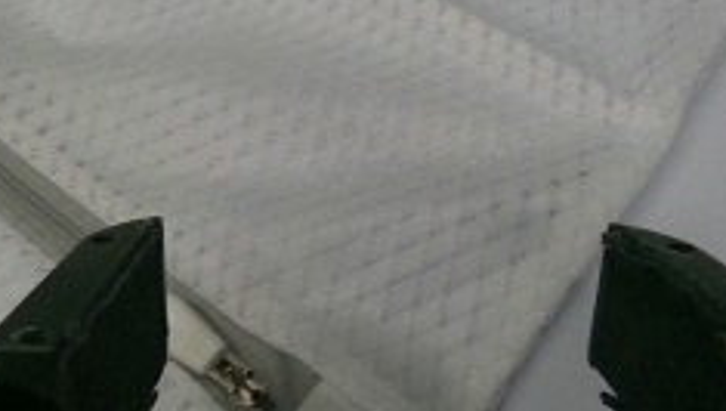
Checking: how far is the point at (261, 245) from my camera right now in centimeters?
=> 15.1
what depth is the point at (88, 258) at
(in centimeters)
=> 8.2
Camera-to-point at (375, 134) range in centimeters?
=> 16.6
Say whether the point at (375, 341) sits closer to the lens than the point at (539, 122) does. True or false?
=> true
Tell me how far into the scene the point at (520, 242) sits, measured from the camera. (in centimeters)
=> 15.1
